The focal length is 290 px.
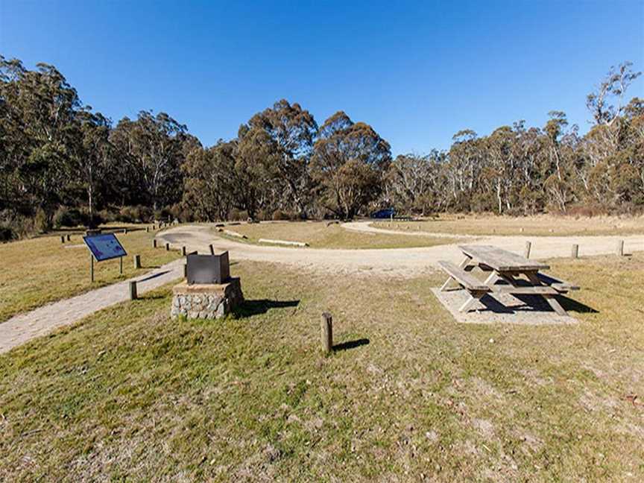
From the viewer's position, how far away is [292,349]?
4.21 m

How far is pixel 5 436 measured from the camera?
2715 mm

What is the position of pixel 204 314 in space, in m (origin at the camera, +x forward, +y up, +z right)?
(5.24, -1.32, -2.11)

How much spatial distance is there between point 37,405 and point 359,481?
3.47 meters

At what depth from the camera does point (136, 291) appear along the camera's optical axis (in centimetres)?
696

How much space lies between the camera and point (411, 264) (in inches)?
377

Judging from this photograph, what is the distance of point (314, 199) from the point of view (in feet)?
149

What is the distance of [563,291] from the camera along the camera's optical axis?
16.5 feet

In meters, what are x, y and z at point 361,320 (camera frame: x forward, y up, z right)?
(5.12, -1.40, 0.69)

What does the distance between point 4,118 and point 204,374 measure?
39.6m

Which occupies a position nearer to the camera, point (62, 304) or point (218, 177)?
point (62, 304)

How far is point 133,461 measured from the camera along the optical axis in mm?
2404

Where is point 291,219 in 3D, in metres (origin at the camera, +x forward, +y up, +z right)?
(39.34, 2.97, -4.18)

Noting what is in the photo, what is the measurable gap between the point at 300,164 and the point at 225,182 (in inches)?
408

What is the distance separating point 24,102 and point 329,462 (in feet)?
160

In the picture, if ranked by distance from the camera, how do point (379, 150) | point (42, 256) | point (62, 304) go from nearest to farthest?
point (62, 304), point (42, 256), point (379, 150)

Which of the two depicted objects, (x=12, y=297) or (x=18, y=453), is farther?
(x=12, y=297)

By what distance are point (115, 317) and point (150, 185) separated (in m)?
52.0

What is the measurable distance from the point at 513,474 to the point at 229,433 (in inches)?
92.0

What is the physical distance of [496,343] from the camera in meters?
4.22

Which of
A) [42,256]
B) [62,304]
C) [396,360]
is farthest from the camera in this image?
[42,256]

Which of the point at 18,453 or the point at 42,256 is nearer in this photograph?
the point at 18,453

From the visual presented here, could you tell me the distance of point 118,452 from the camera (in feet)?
8.21
